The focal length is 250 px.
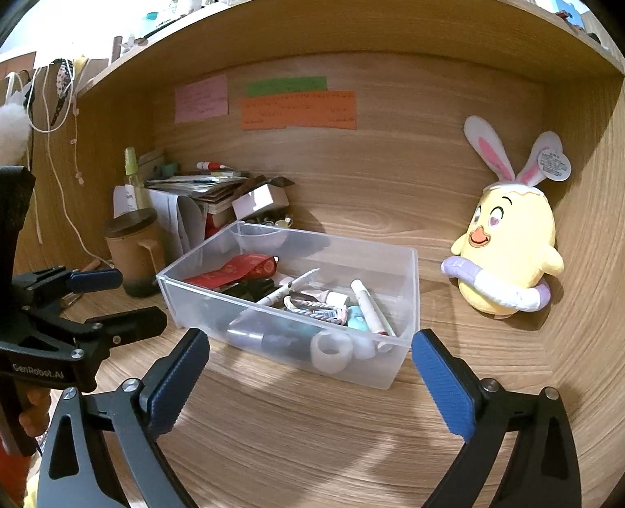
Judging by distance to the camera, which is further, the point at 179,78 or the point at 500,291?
the point at 179,78

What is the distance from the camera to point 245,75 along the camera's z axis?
1.189 feet

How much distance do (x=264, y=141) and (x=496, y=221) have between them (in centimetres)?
38.4

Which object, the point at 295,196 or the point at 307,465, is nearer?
the point at 307,465

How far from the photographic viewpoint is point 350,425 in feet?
0.570

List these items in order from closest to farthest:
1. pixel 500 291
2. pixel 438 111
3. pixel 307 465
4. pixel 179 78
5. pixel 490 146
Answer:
pixel 307 465 → pixel 500 291 → pixel 490 146 → pixel 438 111 → pixel 179 78

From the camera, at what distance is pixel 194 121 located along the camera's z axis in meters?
0.430

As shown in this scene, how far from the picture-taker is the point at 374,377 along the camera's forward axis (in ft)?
0.647

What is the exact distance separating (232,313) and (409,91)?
0.382m

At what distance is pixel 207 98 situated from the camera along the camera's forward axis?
0.400m

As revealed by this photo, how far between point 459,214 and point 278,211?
309mm

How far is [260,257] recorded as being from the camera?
0.338 meters

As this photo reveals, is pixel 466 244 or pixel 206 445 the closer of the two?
pixel 206 445

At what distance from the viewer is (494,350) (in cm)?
22.7

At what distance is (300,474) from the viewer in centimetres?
13.3

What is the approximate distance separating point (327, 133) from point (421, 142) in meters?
0.150

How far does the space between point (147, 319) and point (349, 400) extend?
0.176 metres

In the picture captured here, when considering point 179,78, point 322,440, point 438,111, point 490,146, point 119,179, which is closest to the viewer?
point 322,440

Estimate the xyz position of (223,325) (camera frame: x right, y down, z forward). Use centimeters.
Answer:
(-8.9, 7.1, 23.4)

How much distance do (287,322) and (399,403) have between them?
4.99 inches

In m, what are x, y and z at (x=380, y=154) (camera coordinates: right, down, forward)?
(0.107, -0.158, 0.365)

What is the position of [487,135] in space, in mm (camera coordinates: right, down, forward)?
(247, -171, 265)

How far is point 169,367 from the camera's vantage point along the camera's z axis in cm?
7.1
